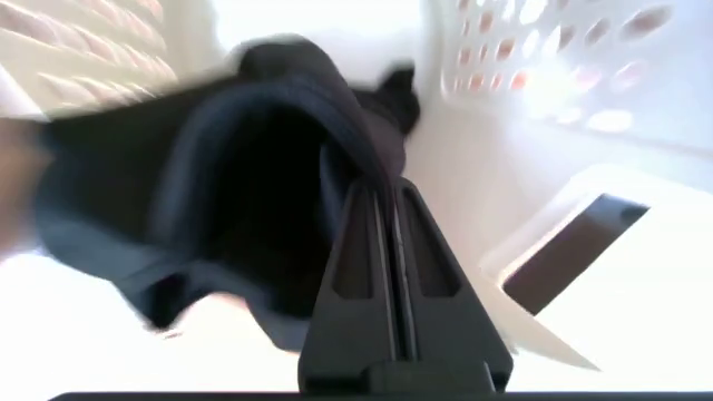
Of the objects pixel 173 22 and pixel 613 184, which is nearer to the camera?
pixel 613 184

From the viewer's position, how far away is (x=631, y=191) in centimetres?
22.9

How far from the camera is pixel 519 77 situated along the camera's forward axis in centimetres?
35.6

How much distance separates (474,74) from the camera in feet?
1.373

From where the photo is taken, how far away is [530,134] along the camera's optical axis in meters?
0.317

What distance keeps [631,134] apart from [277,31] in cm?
38.3

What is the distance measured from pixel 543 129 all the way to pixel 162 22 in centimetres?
43.2

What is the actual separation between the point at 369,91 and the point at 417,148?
99 millimetres

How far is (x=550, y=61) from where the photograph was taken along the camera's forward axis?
0.322m

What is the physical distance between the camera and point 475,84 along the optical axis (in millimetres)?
415

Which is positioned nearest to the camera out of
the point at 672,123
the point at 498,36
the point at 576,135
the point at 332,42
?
the point at 672,123

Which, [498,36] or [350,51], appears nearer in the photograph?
[498,36]

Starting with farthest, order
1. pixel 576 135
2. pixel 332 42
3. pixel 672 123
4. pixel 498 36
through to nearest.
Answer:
pixel 332 42, pixel 498 36, pixel 576 135, pixel 672 123

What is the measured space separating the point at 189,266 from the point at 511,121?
0.306 meters

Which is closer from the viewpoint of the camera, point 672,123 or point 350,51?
point 672,123

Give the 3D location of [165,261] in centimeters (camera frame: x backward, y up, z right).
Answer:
(-17.1, -2.9, -9.1)

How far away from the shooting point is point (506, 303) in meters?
0.218

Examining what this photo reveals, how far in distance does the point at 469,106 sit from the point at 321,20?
21.3 cm

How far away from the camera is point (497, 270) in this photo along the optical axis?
0.243m

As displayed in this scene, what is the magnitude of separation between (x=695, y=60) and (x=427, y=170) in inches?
8.84

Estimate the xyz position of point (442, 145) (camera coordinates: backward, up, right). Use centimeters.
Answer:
(-41.1, 6.2, 9.9)

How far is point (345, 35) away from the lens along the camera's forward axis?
1.510 feet

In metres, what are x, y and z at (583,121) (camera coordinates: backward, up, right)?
(-0.280, 0.061, 0.178)
